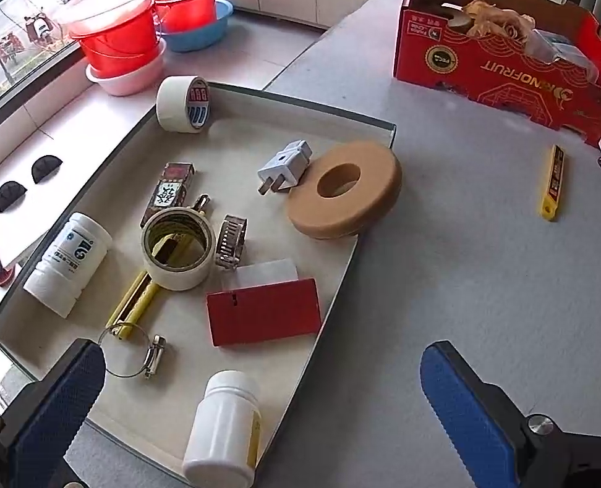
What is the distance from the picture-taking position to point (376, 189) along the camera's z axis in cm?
22.7

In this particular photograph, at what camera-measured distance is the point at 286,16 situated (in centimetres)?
138.3

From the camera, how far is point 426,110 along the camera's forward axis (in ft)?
1.16

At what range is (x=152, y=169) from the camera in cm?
30.6

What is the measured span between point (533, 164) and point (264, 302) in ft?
0.95

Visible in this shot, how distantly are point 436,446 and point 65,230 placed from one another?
0.922 ft

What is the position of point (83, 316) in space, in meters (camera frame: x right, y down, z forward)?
(-0.152, 0.053, 0.235)

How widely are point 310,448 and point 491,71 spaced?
37.0cm

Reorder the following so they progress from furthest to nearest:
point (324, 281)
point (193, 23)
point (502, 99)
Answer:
point (193, 23) → point (502, 99) → point (324, 281)

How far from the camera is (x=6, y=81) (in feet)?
3.49

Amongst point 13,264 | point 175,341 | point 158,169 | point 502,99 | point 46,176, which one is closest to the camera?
point 175,341

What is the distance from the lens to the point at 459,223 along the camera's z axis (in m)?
0.28

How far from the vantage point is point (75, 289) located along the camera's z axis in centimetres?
22.0

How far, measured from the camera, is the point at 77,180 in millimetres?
771

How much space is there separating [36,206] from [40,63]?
0.85m

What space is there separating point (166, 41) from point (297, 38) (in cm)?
53.6

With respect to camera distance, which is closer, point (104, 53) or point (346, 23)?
point (346, 23)

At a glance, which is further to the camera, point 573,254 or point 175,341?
point 573,254

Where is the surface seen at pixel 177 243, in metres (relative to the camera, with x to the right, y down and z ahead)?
(-0.085, 0.000, 0.254)

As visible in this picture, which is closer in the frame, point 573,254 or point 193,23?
point 573,254

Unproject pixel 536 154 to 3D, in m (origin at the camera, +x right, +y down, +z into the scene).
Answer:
(0.241, -0.087, 0.326)

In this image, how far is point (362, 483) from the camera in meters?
0.19

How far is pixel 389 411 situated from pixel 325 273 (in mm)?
100
